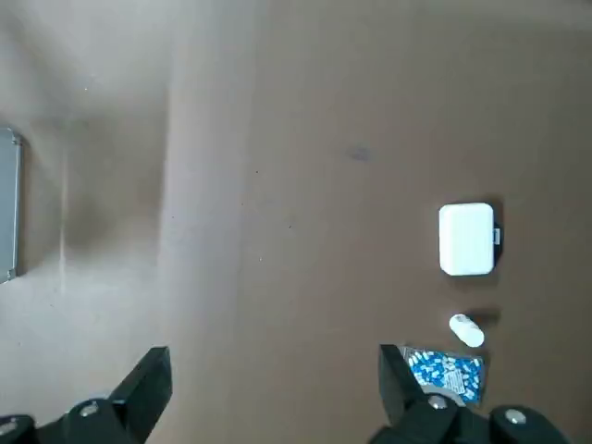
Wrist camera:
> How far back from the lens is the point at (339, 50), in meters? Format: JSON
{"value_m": 0.540}
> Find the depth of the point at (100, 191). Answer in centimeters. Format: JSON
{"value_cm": 57.9}
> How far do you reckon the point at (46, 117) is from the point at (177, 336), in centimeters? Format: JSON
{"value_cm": 41.2}
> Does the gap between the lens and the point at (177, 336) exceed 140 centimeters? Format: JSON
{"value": false}
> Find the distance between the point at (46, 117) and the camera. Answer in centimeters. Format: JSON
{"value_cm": 56.8}
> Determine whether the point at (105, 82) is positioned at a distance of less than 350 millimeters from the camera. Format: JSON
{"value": false}
